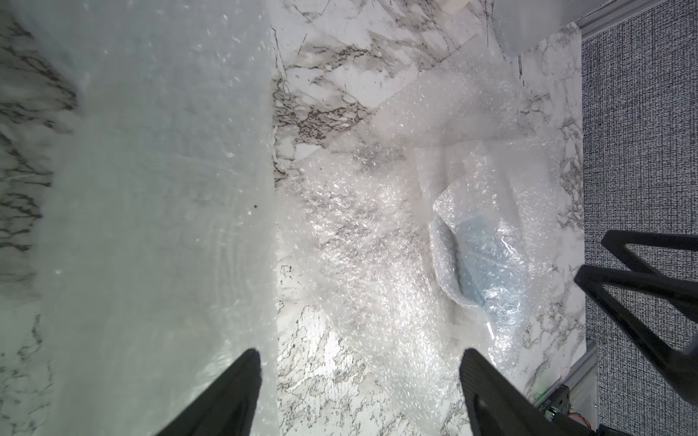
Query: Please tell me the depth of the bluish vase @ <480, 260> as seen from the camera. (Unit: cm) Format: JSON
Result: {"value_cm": 26.2}
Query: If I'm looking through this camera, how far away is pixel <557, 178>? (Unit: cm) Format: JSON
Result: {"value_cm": 47.5}
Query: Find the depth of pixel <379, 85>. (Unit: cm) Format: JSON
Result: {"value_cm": 24.7}
